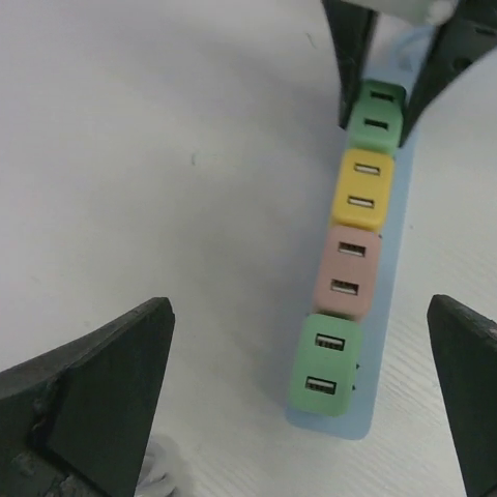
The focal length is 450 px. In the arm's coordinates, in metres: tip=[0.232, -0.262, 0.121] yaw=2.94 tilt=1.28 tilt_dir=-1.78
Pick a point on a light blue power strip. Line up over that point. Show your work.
Light blue power strip: at (349, 427)
Where the gripper would land: (299, 334)
Gap right in the picture: about 0.028 m
Gap up in the picture: about -0.036 m
Picture right, in the arm's axes = (cos(yaw), sin(yaw)) = (cos(2.94), sin(2.94)) = (-0.980, 0.200)
Picture up, in the arm's axes = (-sin(yaw), cos(yaw)) = (-0.200, -0.980)
Move = gap right * picture right + gap up * picture up = 0.028 * (-0.980, 0.200) + (-0.036) * (-0.200, -0.980) = (-0.020, 0.041) m
Goal = tip + move = (0.232, -0.262) + (-0.020, 0.041) = (0.212, -0.221) m
Length of the move = sqrt((-0.020)^2 + 0.041^2) = 0.046 m
Already lined up (within 0.02 m)? 0.046 >= 0.02, so no
